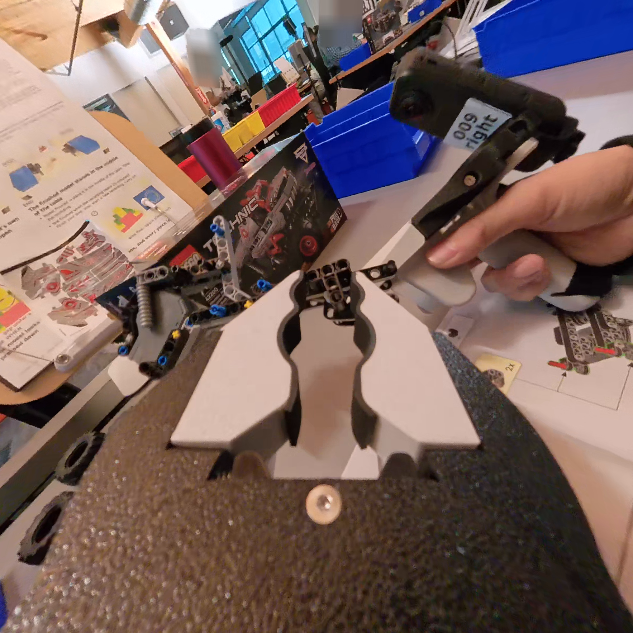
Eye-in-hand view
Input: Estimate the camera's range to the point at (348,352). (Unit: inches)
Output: Around 10.7 inches.
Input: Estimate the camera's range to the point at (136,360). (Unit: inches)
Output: Around 7.1 inches.
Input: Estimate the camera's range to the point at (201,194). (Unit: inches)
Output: Around 16.6 inches.
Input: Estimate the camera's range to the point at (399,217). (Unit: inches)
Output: Around 15.2 inches.
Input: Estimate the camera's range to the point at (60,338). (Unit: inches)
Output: Around 13.1 inches.
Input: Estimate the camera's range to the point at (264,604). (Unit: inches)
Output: Around 1.6 inches.
